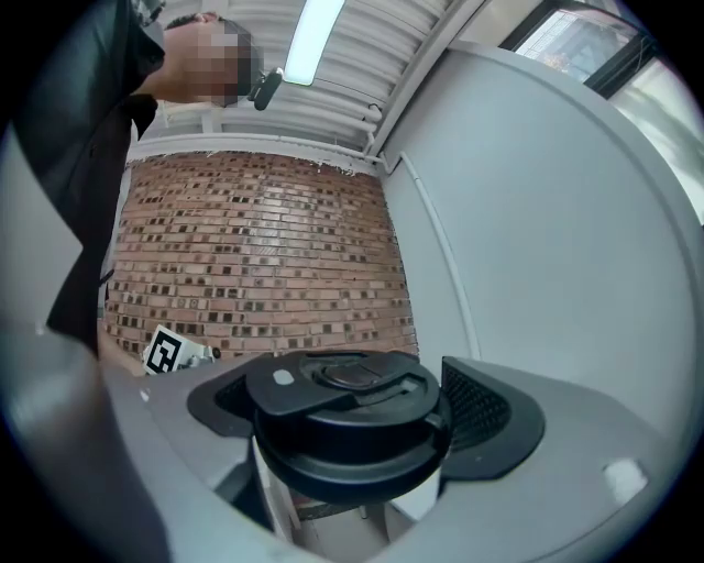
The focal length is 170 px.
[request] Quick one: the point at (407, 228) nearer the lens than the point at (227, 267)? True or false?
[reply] false
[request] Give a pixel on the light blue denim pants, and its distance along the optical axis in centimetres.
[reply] I don't see any light blue denim pants in this image.
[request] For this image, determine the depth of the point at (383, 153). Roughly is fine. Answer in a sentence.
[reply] Looking through the camera, the point at (383, 153) is about 140 cm away.
